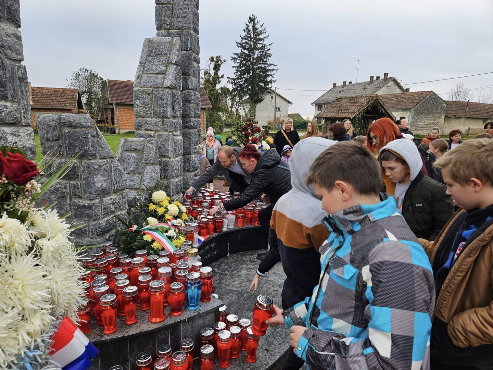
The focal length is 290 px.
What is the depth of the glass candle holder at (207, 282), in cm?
243.9
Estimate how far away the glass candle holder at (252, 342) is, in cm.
230.3
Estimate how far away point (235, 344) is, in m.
2.307
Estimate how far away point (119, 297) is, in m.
2.178
